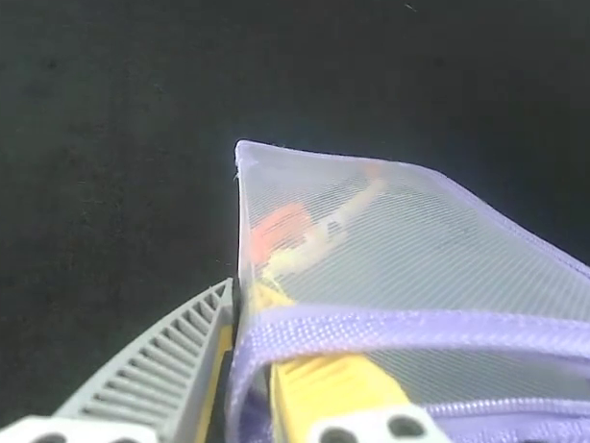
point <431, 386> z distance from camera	14.5 centimeters
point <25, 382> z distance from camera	27.9 centimeters
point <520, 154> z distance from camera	31.6 centimeters
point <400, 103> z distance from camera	32.2 centimeters
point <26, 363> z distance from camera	28.2 centimeters
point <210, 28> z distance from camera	33.1 centimeters
